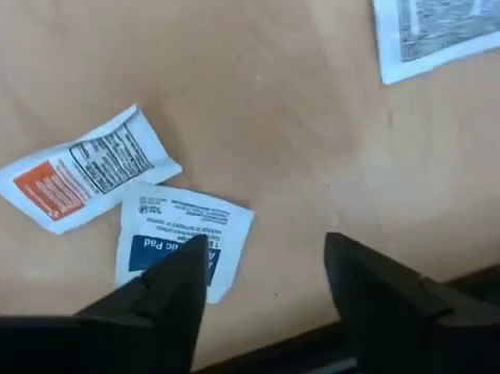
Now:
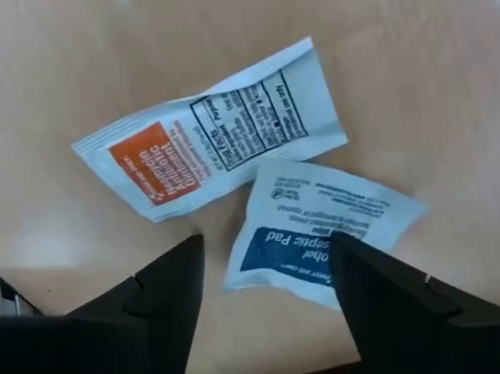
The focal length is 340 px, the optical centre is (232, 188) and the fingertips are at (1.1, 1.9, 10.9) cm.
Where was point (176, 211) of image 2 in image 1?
[71, 225]
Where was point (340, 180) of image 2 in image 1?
[188, 197]
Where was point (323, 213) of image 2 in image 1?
[182, 224]
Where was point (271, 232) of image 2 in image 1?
[147, 239]
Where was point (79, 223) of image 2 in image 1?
out of view
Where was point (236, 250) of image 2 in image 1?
[120, 255]
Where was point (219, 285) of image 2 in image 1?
[112, 282]
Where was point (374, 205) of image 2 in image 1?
[219, 215]
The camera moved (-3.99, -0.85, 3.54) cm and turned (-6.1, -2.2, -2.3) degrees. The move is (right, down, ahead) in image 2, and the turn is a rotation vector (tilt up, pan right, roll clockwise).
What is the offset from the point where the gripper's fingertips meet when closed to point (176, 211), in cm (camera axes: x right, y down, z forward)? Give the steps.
In image 1: (71, 225)
Lens distortion: small
Without the rotation = (71, 225) rotated by (6.1, 2.2, 2.3) degrees = (87, 182)
Shift in x = 87 - 176 = -89 px
Pixels from centre = 87 - 232 = -145 px
Depth = (focal length * move right - pixels from centre * move ahead) / shift = (340 * (-3.99) - (-145) * 3.54) / (-89) = (-1356.6 - (-513.3)) / (-89) = -843.3 / (-89) = 9.5 cm
Right of the camera = (x - centre x) * depth / focal length = (176 - 232) * 9.5 / 340 = -1.6 cm
Down from the camera = (y - centre y) * depth / focal length = (211 - 188) * 9.5 / 340 = 0.6 cm
From the fingertips = (right, down, depth) - fingertips = (-1.6, 0.6, 9.5) - (1.1, 1.9, 10.9) = (-2.7, -1.3, -1.4) cm
Is that point where the fingertips would close? maybe
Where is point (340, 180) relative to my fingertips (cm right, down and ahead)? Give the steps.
In image 1: (188, 197)
Lens distortion: small
Without the rotation = (188, 197) rotated by (6.1, 2.2, 2.3) degrees = (202, 159)
Shift in x = 202 - 340 = -138 px
Pixels from centre = 202 - 232 = -30 px
Depth = (focal length * move right - pixels from centre * move ahead) / shift = (340 * (-3.99) - (-30) * 3.54) / (-138) = (-1356.6 - (-106.2)) / (-138) = -1250.4 / (-138) = 9.1 cm
Right of the camera = (x - centre x) * depth / focal length = (340 - 232) * 9.1 / 340 = 2.9 cm
Down from the camera = (y - centre y) * depth / focal length = (180 - 188) * 9.1 / 340 = -0.2 cm
From the fingertips = (right, down, depth) - fingertips = (2.9, -0.2, 9.1) - (1.1, 1.9, 10.9) = (1.8, -2.1, -1.8) cm
Is that point where the fingertips would close? no
